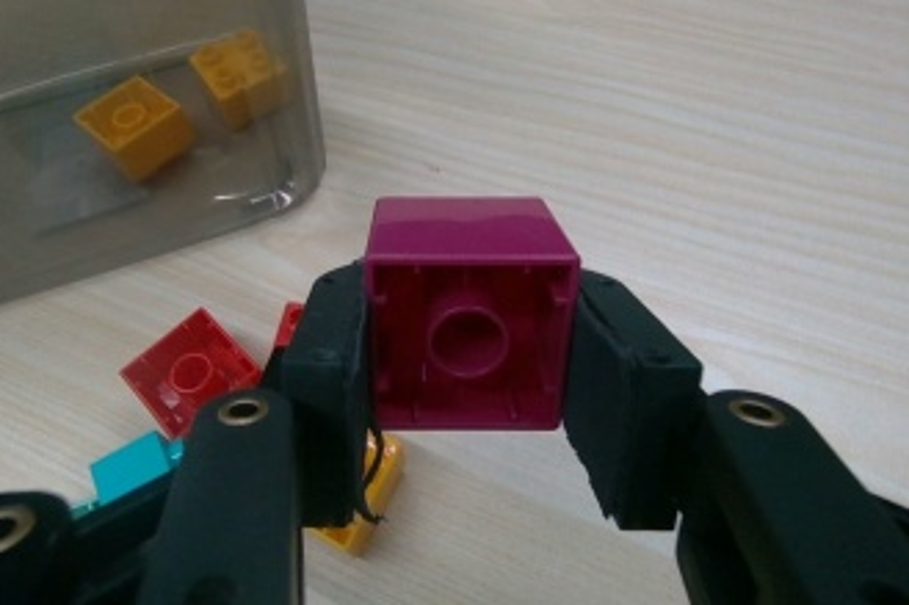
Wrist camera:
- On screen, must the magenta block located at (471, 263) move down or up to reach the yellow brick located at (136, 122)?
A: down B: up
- B: up
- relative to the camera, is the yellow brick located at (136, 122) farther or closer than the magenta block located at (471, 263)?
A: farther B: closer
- A: farther
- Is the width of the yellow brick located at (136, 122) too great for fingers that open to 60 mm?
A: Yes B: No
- B: No
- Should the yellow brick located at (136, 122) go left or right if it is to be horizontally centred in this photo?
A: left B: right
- B: right
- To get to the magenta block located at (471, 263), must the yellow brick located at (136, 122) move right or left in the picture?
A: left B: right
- B: right
